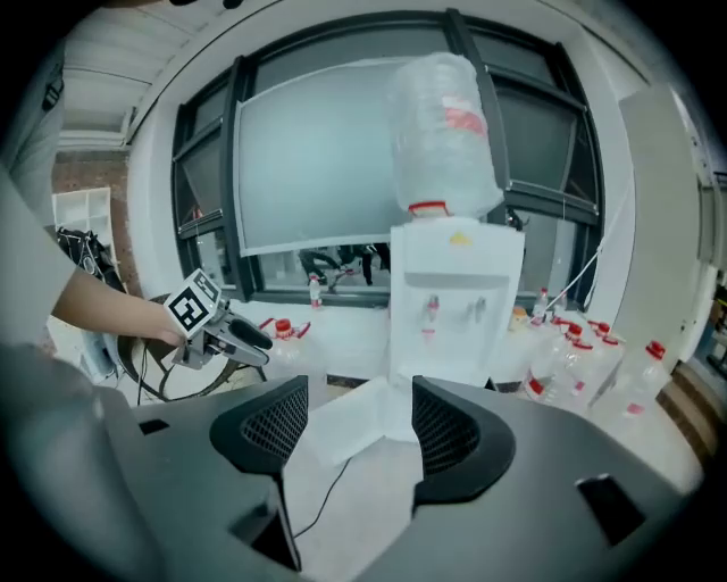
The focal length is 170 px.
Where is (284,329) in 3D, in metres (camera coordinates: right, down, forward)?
(-0.311, 0.151, 0.636)

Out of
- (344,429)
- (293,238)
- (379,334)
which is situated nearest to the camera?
(344,429)

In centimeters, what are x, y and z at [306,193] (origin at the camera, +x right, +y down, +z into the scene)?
(-34.9, -59.3, 94.2)

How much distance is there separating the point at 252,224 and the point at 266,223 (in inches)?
5.12

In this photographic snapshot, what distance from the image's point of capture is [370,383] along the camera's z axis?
492 mm

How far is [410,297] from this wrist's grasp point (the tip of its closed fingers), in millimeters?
315

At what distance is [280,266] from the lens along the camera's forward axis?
123.6 centimetres

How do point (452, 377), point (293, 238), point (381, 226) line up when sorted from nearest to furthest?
1. point (452, 377)
2. point (381, 226)
3. point (293, 238)

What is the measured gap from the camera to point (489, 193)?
0.320m

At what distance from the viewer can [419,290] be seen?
389 millimetres

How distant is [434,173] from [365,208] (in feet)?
2.104

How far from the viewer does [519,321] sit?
2.118ft

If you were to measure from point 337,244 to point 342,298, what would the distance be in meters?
0.338

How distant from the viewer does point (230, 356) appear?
0.239 meters

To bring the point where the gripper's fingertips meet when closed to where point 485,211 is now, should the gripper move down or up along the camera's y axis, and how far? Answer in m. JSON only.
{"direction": "up", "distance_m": 0.248}

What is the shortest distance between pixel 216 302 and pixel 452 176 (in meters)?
0.520

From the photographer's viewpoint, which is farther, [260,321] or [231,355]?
[260,321]

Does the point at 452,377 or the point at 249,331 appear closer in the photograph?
the point at 249,331

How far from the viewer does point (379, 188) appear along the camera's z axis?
870 millimetres

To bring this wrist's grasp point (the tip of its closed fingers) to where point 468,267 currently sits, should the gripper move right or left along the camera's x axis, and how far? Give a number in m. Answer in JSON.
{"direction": "right", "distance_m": 0.226}

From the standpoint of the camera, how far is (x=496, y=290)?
1.141 ft

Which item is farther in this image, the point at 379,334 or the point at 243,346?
the point at 379,334

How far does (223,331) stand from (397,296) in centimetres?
34.4

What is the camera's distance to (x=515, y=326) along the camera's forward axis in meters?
0.663

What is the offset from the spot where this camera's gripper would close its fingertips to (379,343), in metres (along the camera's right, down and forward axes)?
(0.086, 0.200, 0.691)

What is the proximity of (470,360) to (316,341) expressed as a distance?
64.5cm

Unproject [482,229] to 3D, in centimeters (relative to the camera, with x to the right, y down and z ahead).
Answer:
(24.0, -12.5, 29.6)
